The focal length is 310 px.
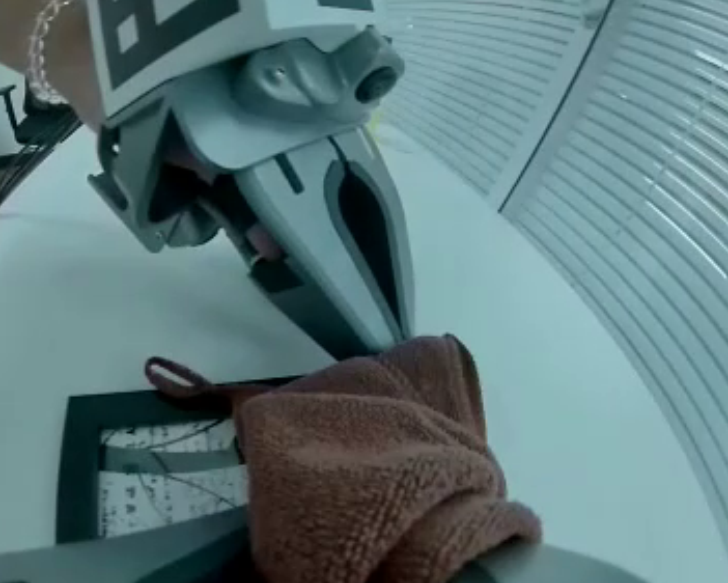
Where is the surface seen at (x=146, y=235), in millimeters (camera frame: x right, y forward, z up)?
(-103, 130, 31)

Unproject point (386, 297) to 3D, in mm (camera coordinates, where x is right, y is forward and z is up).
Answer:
(11, 146, -3)

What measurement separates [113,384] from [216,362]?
0.174ft

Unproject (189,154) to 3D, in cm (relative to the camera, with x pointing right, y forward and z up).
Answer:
(-5.1, 8.5, 4.4)

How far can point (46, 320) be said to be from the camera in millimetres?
123

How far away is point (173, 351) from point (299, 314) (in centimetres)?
7.8

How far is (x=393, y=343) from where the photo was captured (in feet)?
0.438

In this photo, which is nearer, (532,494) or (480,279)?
(532,494)

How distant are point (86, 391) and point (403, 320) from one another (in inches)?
6.10

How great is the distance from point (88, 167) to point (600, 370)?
0.572 m

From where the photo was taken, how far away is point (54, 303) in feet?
0.436

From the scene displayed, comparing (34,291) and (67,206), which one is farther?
(67,206)

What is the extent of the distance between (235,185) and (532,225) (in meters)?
0.490

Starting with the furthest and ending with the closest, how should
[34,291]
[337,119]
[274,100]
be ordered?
[34,291] → [337,119] → [274,100]

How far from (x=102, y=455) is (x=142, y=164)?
110mm

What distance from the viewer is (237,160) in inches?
3.34

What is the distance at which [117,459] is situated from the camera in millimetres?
88

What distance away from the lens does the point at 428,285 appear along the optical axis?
0.273 m

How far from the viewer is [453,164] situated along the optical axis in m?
0.603

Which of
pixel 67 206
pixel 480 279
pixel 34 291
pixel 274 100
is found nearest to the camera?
pixel 274 100

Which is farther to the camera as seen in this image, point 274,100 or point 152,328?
point 152,328

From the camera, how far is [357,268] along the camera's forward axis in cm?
12.2

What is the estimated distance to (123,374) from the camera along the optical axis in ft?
0.398
